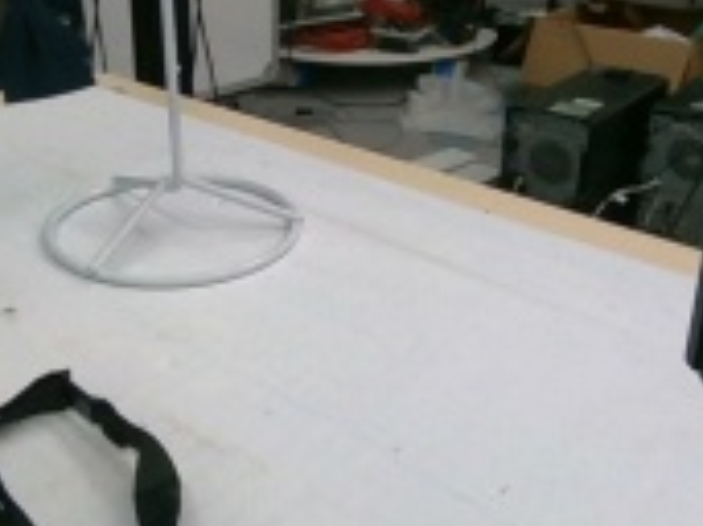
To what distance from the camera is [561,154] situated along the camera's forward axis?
1.64 m

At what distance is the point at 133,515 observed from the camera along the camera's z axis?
283 mm

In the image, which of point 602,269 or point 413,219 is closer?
point 602,269

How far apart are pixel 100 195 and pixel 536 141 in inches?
49.66

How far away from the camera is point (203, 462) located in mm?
309

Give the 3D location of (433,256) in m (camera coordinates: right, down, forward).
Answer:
(0.040, -0.004, 0.457)

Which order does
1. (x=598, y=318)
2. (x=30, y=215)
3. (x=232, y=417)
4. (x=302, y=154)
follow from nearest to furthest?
(x=232, y=417), (x=598, y=318), (x=30, y=215), (x=302, y=154)

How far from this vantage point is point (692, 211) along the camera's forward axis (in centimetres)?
171.4

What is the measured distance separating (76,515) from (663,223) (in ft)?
5.30

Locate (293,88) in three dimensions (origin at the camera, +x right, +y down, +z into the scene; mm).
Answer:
(-202, -601, 3032)

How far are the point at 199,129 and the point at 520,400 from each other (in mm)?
356

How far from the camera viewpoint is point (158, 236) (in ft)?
1.53

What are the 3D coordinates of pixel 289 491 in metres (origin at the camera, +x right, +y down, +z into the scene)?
(-0.021, 0.074, 0.299)

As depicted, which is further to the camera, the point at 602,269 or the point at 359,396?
the point at 602,269

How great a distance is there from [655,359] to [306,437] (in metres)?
0.15

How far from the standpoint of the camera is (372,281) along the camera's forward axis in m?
0.43

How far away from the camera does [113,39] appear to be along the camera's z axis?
1724 mm

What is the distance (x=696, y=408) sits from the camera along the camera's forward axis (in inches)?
13.82

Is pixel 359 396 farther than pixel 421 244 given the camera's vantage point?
No

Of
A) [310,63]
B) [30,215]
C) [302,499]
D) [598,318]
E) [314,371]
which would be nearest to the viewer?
[302,499]

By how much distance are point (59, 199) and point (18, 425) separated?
218 mm

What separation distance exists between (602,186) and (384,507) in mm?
1490

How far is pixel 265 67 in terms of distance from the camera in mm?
2645
